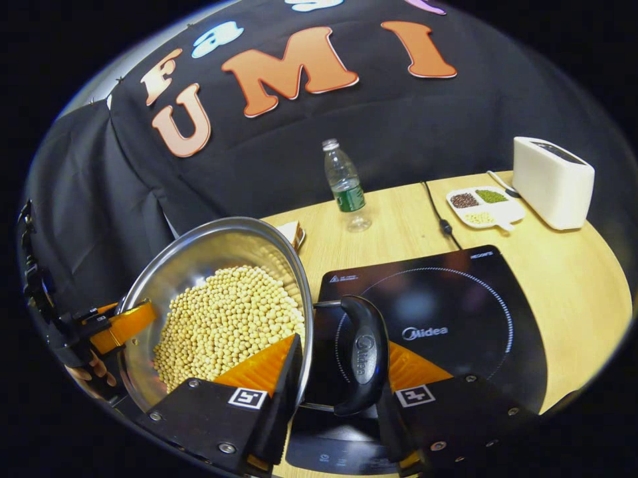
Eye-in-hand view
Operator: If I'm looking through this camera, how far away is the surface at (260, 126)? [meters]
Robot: 0.555 meters.
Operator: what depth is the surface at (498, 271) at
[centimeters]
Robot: 17.9 centimeters.
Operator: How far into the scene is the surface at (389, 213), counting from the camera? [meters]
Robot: 0.477 meters.
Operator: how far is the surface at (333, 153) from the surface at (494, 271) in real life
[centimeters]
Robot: 33.3 centimeters.
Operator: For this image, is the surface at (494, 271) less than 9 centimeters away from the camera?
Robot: No.
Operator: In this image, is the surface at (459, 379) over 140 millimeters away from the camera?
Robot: No.
